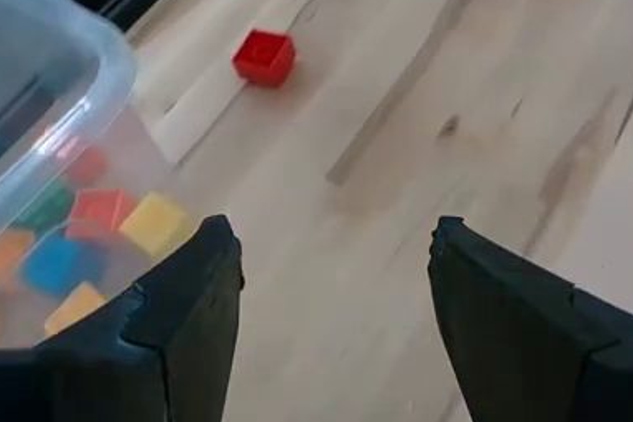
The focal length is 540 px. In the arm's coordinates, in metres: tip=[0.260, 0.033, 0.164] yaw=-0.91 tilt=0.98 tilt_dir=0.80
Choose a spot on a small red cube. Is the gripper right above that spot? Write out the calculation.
Small red cube: pixel (262, 60)
Going straight down, the gripper lands at: (385, 404)
Gap right in the image ~ -0.060 m
Gap up in the image ~ 0.215 m
Image right, in the arm's axes = (cos(yaw), sin(yaw)) = (cos(-0.91), sin(-0.91)) = (0.614, -0.790)
Image up, in the arm's axes = (-sin(yaw), cos(yaw)) = (0.790, 0.614)
Move = gap right * image right + gap up * image up = -0.060 * (0.614, -0.790) + 0.215 * (0.790, 0.614) = (0.133, 0.179) m
Target = tip + move = (0.260, 0.033) + (0.133, 0.179) = (0.393, 0.212) m
Length of the move = sqrt(0.133**2 + 0.179**2) = 0.223 m
Lined up (within 0.02 m)? 0.223 >= 0.02, so no
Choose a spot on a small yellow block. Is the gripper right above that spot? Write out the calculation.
Small yellow block: pixel (156, 225)
Going straight down, the gripper lands at: (385, 404)
Gap right in the image ~ -0.116 m
Gap up in the image ~ 0.090 m
Image right, in the arm's axes = (cos(yaw), sin(yaw)) = (cos(-0.91), sin(-0.91)) = (0.614, -0.790)
Image up, in the arm's axes = (-sin(yaw), cos(yaw)) = (0.790, 0.614)
Move = gap right * image right + gap up * image up = -0.116 * (0.614, -0.790) + 0.090 * (0.790, 0.614) = (0.000, 0.147) m
Target = tip + move = (0.260, 0.033) + (0.000, 0.147) = (0.260, 0.180) m
Length of the move = sqrt(0.000**2 + 0.147**2) = 0.147 m
Lined up (within 0.02 m)? 0.147 >= 0.02, so no
